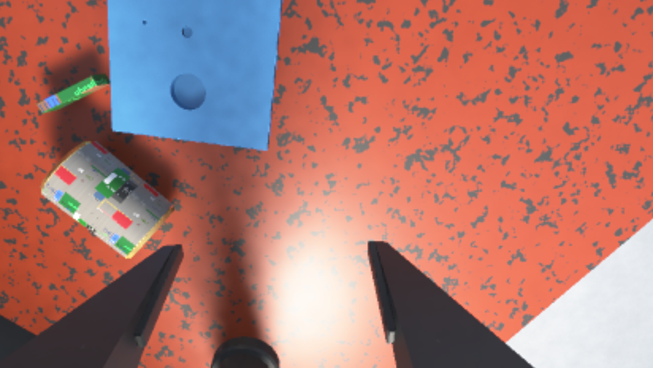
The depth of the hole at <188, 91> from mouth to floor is 0.013 m.
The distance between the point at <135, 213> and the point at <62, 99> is 0.132 m.
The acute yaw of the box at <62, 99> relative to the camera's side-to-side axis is 23°.
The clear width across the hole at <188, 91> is 0.036 m.
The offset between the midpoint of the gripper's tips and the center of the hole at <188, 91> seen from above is 0.118 m.
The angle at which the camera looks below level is 72°.
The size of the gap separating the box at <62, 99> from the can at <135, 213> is 0.041 m.
